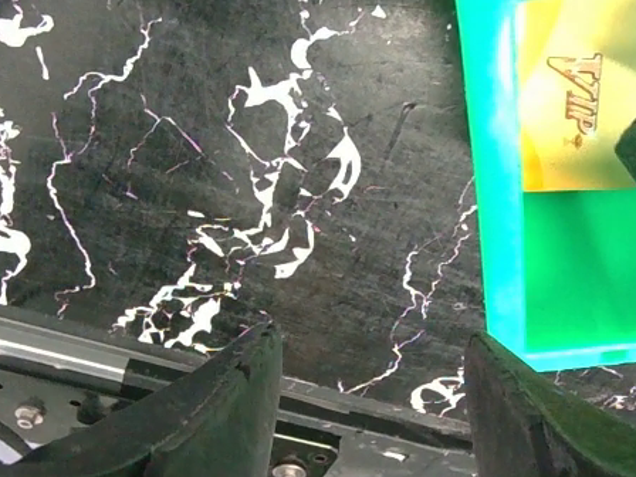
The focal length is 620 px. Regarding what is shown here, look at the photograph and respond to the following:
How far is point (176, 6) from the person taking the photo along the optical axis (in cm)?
19.7

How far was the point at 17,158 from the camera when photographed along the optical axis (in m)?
0.243

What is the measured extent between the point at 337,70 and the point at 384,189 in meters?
0.051

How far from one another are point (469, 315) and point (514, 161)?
0.160 m

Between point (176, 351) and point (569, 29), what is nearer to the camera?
point (569, 29)

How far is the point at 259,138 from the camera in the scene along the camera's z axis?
0.739ft

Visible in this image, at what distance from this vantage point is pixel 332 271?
0.267 meters

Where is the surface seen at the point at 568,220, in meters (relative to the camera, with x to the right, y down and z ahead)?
(0.083, -0.006, 0.197)

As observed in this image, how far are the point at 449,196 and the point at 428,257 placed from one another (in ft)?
0.107

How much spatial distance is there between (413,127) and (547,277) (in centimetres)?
7.1

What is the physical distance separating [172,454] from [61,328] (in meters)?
0.259

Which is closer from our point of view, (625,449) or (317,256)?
(625,449)

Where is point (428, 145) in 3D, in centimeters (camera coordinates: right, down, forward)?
(4.0, -3.3, 22.0)

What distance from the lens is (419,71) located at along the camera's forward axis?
7.94 inches

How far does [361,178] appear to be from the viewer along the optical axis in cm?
23.2

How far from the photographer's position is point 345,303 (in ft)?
0.917

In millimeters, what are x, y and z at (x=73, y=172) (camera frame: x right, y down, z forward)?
(-92, -25, 244)

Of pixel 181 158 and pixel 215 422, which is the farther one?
pixel 181 158

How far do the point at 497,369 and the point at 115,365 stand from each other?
0.265 metres

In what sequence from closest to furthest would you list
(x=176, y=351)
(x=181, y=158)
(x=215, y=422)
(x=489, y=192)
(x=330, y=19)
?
1. (x=215, y=422)
2. (x=489, y=192)
3. (x=330, y=19)
4. (x=181, y=158)
5. (x=176, y=351)

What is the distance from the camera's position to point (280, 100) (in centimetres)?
21.4

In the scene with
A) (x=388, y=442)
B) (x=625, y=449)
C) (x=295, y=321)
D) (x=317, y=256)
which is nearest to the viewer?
(x=625, y=449)

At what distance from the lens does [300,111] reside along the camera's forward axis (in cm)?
21.6
